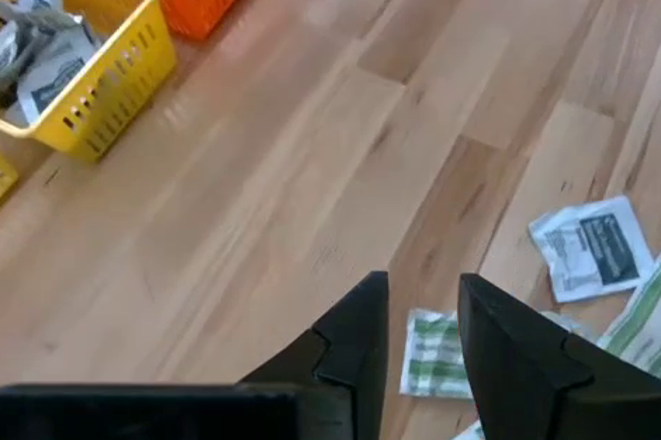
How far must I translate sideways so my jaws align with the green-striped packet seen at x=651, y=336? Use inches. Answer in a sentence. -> The off-center distance of the green-striped packet seen at x=651, y=336 from the gripper centerline is 5 inches to the right.
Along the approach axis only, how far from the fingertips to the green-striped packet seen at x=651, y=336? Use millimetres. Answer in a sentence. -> Measured along the approach axis, the fingertips are short of the green-striped packet seen at x=651, y=336 by 84 millimetres.
